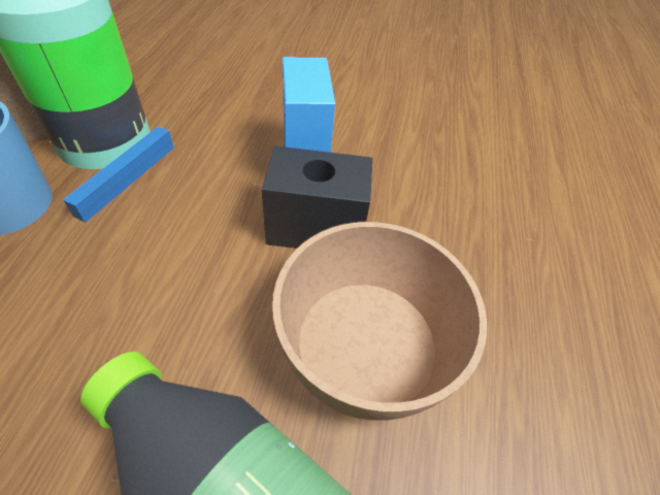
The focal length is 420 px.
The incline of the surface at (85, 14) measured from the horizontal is 90 degrees.
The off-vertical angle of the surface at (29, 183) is 3 degrees.
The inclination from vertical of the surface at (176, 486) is 70 degrees.
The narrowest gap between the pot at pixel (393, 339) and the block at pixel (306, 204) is 1.2 cm.
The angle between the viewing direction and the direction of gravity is 38 degrees.
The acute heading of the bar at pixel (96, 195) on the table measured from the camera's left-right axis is 64 degrees.
